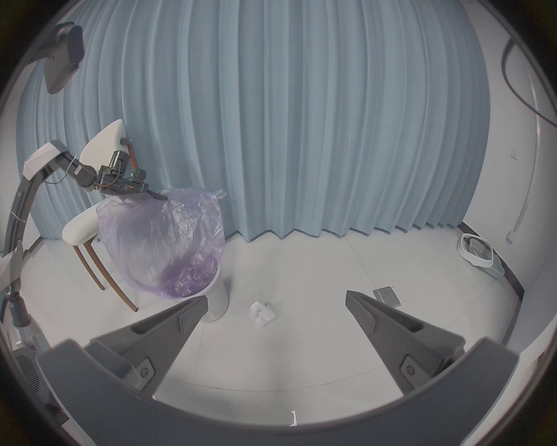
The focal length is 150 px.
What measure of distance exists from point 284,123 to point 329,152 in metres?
0.239

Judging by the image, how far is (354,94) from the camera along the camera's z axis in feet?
1.595

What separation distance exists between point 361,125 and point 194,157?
2.579 feet

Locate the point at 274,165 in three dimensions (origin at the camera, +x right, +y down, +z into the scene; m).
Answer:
(-0.018, -0.284, 0.712)

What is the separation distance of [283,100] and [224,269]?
829 millimetres

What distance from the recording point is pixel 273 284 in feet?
2.155

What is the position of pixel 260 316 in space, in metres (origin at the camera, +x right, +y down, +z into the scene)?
(-0.067, 0.352, 0.514)

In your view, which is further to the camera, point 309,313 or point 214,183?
point 214,183

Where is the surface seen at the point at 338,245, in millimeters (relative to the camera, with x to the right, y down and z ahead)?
(361, 130, 845)

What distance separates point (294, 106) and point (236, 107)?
0.239m

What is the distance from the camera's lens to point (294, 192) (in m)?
0.789

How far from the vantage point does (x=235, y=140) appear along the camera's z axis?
1.903 ft

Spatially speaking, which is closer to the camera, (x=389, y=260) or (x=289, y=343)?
(x=289, y=343)

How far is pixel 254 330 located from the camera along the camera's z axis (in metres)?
0.486

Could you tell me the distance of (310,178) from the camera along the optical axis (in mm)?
746

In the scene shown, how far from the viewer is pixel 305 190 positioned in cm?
79.2

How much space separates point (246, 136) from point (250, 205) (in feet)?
1.111

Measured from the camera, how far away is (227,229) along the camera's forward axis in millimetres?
899

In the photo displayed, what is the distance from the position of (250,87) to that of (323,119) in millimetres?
340

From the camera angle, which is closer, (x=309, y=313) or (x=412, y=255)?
(x=309, y=313)

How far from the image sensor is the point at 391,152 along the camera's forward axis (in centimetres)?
62.8
